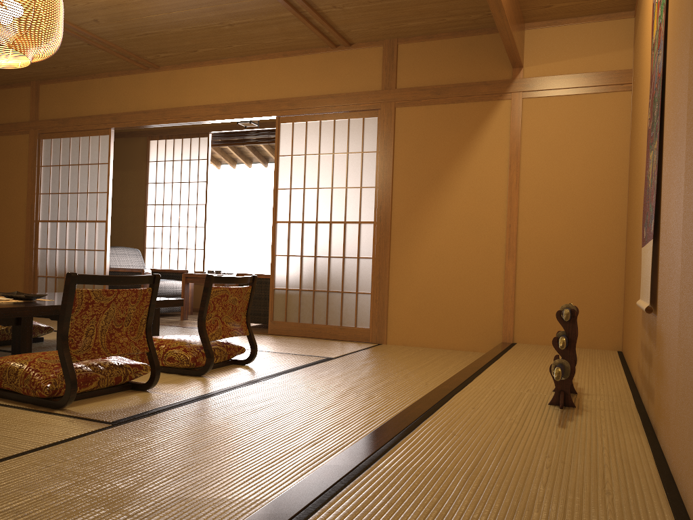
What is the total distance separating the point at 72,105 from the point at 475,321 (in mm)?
4684

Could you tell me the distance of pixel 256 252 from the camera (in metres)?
14.3

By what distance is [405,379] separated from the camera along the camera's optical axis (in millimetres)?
3327

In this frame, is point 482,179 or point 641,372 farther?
point 482,179

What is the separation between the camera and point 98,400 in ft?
8.41

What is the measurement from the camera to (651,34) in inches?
109

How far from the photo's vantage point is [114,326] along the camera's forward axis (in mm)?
2573

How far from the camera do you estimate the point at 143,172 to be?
801 cm

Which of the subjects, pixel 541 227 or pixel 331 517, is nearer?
pixel 331 517

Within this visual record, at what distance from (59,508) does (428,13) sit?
160 inches

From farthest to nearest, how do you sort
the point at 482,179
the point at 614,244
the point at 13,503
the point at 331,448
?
the point at 482,179
the point at 614,244
the point at 331,448
the point at 13,503

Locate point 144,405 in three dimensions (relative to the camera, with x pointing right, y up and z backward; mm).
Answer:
(-842, -555, -2501)

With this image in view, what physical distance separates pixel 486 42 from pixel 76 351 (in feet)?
12.3

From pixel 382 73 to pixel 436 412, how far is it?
11.5 feet

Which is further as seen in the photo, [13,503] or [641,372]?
[641,372]

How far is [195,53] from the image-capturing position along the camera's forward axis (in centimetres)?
543

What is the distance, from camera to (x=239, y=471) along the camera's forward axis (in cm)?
173

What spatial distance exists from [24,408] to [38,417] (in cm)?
17

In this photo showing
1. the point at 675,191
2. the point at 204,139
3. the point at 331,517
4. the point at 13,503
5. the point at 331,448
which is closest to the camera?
the point at 331,517

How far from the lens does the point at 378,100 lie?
494 centimetres

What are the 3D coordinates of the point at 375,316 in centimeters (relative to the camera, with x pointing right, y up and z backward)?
(24, -37, -494)

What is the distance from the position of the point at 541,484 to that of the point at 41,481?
1.30 m

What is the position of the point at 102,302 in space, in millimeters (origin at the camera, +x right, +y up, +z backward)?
(-1013, -129, -2492)
